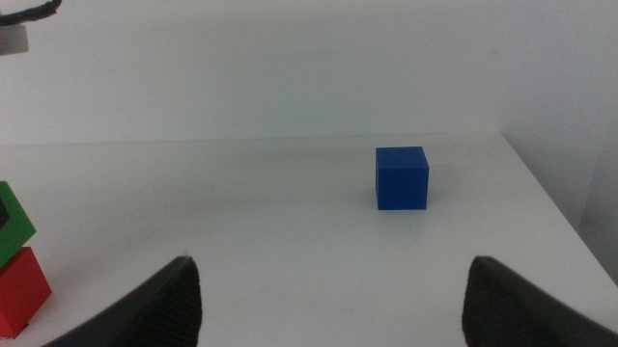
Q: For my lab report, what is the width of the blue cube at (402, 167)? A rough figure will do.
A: Approx. 2 inches.
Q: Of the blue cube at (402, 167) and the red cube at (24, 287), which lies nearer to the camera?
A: The red cube.
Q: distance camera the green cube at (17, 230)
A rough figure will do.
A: Approx. 13 inches.
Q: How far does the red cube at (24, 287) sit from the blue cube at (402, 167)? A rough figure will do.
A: Approx. 13 inches.
